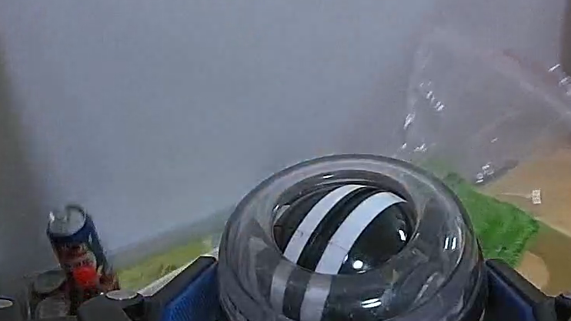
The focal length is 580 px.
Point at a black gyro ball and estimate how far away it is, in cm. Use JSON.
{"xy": [349, 282], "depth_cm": 12.1}
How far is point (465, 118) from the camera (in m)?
0.238
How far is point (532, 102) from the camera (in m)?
0.215
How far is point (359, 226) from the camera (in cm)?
13.4
